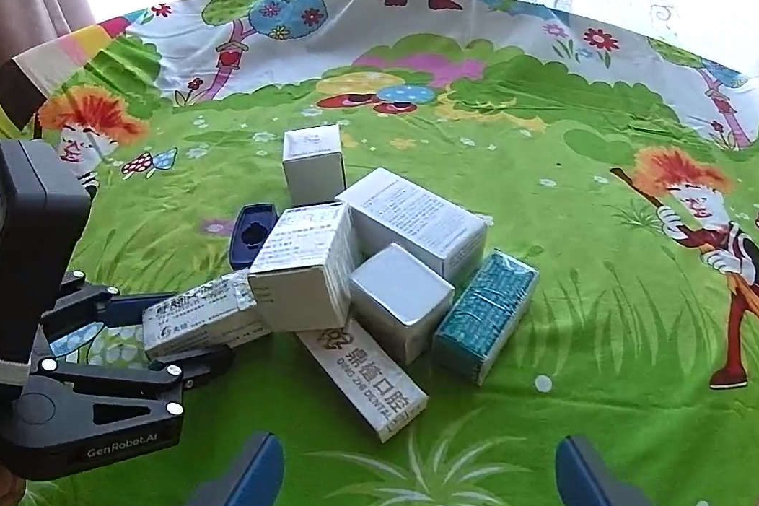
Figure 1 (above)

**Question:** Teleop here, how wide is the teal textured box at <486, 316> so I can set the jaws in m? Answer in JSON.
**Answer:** {"value_m": 0.033}

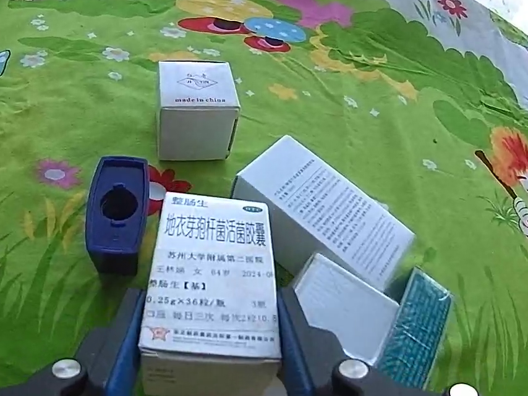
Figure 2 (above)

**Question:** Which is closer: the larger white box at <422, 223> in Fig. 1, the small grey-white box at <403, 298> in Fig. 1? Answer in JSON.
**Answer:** {"value": "small grey-white box"}

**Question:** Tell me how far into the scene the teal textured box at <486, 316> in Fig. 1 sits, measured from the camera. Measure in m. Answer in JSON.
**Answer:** {"value_m": 0.221}

